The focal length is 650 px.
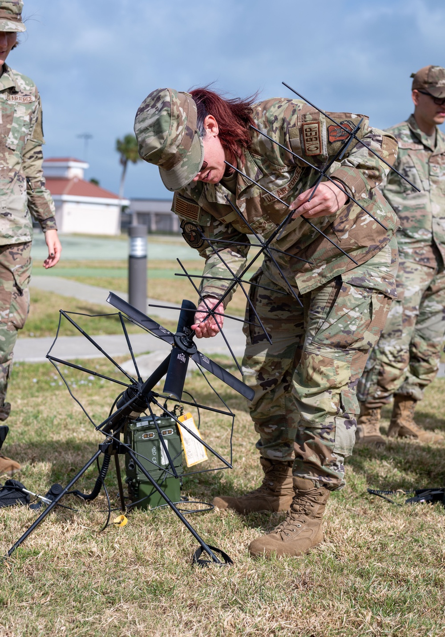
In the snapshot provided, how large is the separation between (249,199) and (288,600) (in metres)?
1.65

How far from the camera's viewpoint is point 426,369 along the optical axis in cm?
509

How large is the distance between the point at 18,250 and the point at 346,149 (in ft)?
6.68

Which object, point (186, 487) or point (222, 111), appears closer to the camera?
point (222, 111)

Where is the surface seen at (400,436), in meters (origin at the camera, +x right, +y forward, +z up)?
(1.39, 5.05, -0.92)

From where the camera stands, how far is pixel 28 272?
151 inches

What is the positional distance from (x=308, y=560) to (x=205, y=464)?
1.44m

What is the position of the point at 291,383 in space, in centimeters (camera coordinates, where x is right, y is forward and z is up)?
(34, 324, -33)

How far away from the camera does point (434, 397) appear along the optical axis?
6480 mm

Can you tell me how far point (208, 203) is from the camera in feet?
9.75

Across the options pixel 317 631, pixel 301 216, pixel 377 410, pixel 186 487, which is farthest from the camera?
pixel 377 410

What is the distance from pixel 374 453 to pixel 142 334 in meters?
5.23

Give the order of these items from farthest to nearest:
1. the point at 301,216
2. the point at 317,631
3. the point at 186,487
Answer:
the point at 186,487
the point at 301,216
the point at 317,631

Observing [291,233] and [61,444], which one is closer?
[291,233]

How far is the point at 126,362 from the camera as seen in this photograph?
7.18m

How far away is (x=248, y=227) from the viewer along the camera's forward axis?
9.82 feet

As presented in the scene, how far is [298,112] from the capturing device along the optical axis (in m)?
2.69

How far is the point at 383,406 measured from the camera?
6.14 metres

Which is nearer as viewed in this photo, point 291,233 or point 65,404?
point 291,233

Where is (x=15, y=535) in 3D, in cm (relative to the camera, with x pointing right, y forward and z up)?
(-95, 296, -99)

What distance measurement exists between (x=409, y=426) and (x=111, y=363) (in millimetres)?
3658

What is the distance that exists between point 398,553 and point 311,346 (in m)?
1.01

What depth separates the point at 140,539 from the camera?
116 inches
